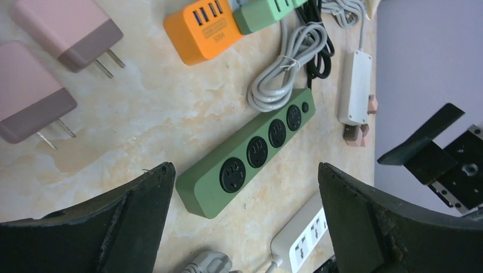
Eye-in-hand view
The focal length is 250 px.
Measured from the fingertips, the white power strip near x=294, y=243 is 0.245 m away.
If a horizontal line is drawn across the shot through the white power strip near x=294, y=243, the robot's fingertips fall above it.
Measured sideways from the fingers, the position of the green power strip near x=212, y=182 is 0.032 m to the left.
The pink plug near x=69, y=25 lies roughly 0.139 m from the fingertips.
